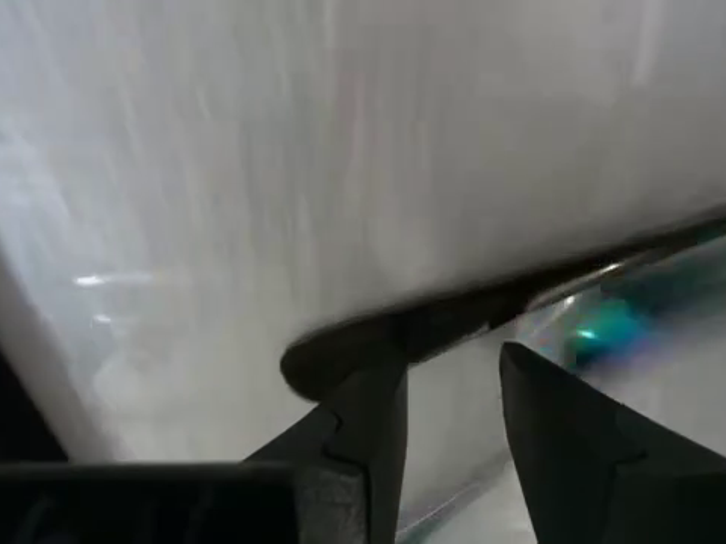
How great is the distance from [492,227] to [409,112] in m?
0.027

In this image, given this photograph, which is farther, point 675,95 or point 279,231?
point 279,231

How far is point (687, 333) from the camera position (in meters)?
0.099

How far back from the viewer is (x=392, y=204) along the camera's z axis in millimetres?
93

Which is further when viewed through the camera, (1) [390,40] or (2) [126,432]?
(2) [126,432]

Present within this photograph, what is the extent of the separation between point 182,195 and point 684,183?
3.70 inches

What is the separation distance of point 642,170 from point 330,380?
0.259ft

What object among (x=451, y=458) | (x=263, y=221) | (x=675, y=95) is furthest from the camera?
(x=451, y=458)

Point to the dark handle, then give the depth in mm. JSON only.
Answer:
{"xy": [375, 336], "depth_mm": 108}

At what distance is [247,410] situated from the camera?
12.7 centimetres

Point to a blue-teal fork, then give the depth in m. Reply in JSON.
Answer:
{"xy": [611, 327], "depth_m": 0.100}

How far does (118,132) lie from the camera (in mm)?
93

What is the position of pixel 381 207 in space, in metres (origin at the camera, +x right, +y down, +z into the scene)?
(0.004, -0.012, 0.094)

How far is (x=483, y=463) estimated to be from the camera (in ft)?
0.417

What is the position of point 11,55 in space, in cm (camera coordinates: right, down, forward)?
(-5.9, -3.7, 8.9)

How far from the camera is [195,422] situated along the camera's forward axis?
13.1cm

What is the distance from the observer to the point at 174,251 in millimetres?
105

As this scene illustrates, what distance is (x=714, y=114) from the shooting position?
0.077 m

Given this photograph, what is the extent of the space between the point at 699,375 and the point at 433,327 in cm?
6.3
